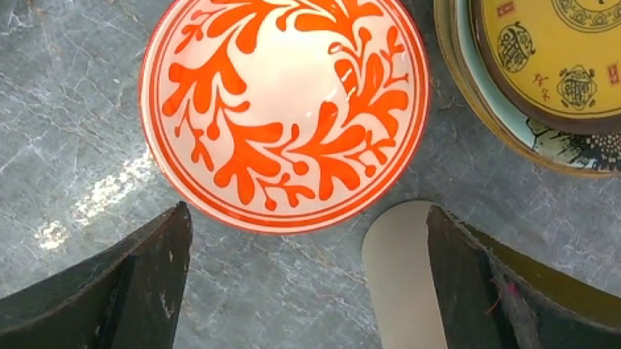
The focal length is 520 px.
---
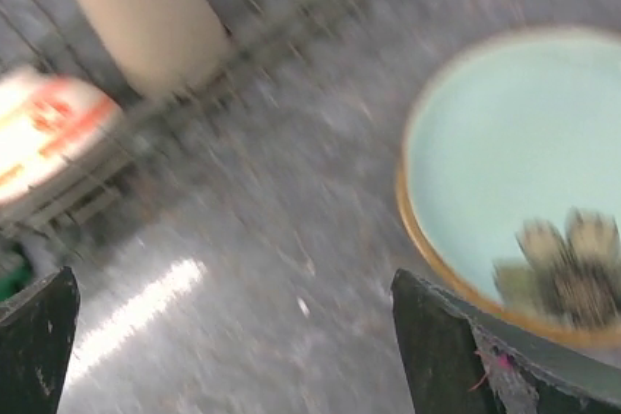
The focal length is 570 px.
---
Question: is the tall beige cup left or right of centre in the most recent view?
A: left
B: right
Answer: A

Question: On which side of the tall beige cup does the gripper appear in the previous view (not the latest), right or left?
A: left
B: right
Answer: A

